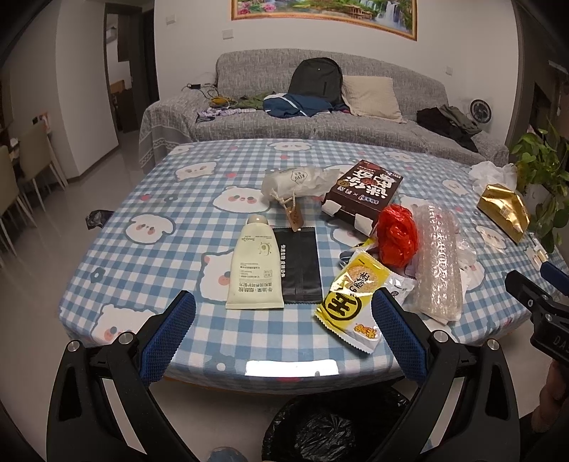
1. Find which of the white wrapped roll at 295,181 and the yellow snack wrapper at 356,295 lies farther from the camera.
The white wrapped roll.
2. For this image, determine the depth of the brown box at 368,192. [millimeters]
About 311 mm.
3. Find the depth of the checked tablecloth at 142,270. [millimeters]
About 249 mm.
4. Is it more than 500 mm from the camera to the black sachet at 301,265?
No.
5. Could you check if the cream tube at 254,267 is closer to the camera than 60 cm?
Yes.
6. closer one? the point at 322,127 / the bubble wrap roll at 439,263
The bubble wrap roll at 439,263.
